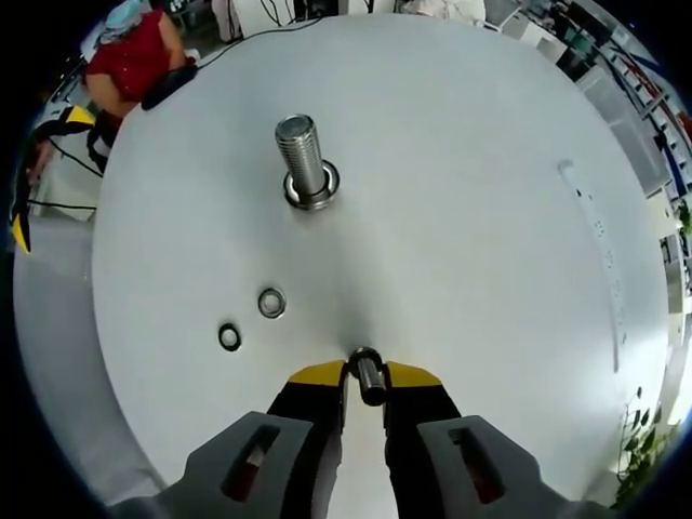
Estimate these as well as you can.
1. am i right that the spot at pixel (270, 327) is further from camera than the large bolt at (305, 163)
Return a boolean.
True
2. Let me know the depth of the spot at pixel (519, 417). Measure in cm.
Roughly 12.2 centimeters.
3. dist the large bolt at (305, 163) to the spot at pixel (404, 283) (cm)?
roughly 9.2 centimeters
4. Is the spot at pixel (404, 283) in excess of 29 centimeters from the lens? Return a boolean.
False
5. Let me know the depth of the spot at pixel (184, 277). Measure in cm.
It's 14.1 centimeters away.
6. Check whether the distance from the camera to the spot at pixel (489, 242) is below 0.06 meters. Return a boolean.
False
